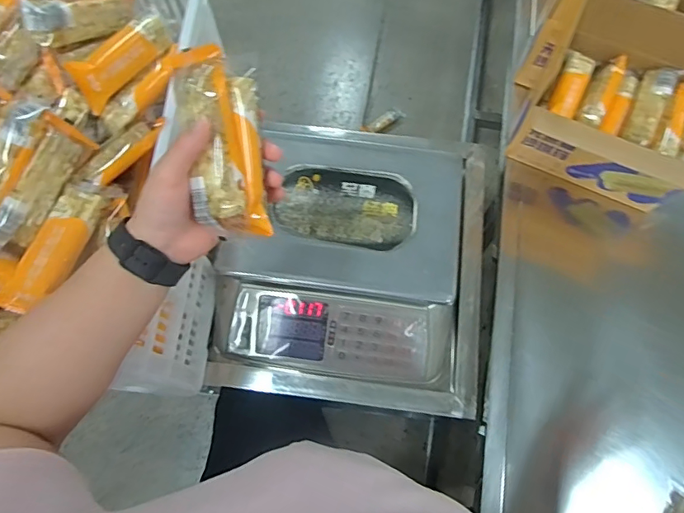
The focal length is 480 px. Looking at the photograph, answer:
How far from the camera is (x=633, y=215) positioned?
71.1 cm

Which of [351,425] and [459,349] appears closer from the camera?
[459,349]

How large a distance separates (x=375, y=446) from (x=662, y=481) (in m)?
0.63

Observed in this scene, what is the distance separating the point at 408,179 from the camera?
2.245ft

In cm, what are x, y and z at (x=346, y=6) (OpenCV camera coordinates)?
(1.6, -82.9, 160.4)

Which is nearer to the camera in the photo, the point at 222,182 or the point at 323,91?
the point at 222,182

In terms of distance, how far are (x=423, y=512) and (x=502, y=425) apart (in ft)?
1.04

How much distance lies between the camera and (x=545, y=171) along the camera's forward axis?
0.72 meters

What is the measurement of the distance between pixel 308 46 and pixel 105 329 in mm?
1409

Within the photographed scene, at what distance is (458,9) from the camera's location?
1.51 m

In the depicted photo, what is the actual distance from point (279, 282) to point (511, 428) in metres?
0.35

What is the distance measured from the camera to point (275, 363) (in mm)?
672

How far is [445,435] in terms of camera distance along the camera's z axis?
3.661ft

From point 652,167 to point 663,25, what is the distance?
19.4 centimetres

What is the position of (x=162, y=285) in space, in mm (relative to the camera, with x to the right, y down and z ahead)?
(-141, 23, 380)

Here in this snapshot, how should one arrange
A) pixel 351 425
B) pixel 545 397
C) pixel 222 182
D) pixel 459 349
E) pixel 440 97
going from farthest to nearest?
1. pixel 440 97
2. pixel 351 425
3. pixel 459 349
4. pixel 545 397
5. pixel 222 182

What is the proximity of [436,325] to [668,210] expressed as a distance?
0.57 m

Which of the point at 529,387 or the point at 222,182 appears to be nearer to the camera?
the point at 222,182

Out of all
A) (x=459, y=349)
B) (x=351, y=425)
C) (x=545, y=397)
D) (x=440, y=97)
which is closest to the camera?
(x=545, y=397)

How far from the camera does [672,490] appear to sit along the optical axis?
23.05 inches

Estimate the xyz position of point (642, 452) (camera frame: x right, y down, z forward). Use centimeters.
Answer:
(38.9, 25.4, 63.2)

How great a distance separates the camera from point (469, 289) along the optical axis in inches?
27.77

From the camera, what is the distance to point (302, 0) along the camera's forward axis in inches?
63.71
